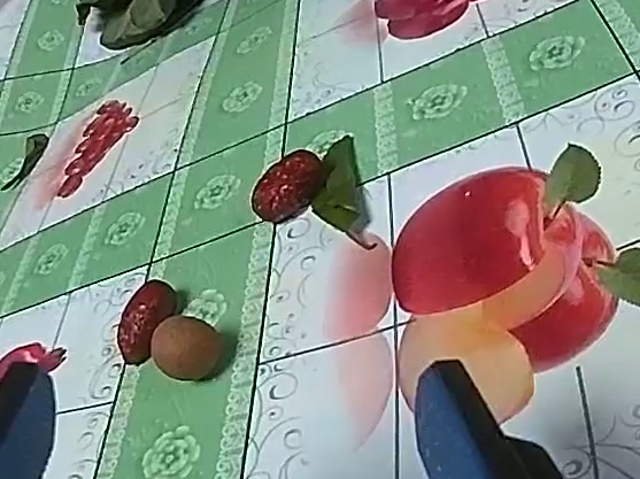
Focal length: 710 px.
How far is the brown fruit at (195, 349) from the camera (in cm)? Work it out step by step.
Real span ≈ 2.3 cm
Edge pixels: (152, 342), (224, 354)
Span in pixels = sqrt((224 - 152)^2 + (354 - 342)^2) = 73 px
Depth = focal length * real span / span in pixels = 710 * 2.3 / 73 = 22.4 cm
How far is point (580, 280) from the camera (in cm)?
17.0
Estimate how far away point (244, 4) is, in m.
0.450
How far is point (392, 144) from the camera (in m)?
0.257
